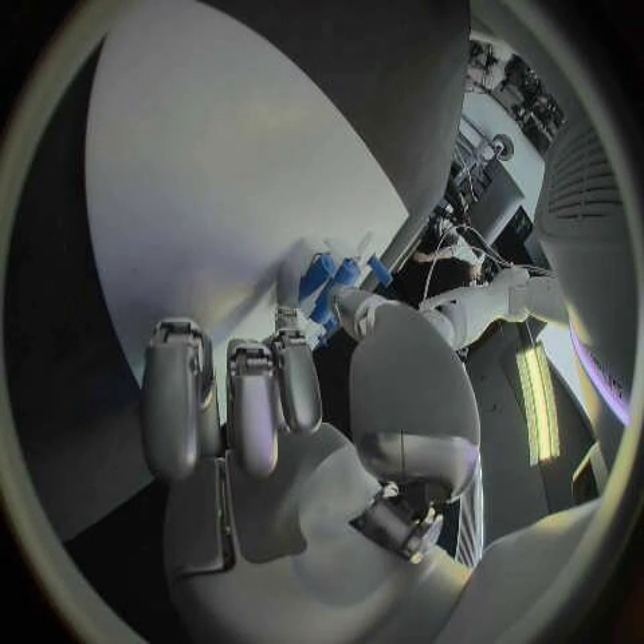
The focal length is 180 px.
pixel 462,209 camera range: 52.6cm
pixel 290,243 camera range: 11.3cm
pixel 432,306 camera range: 36.3cm
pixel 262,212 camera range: 8.0cm
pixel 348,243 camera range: 17.9cm
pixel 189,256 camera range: 6.4cm
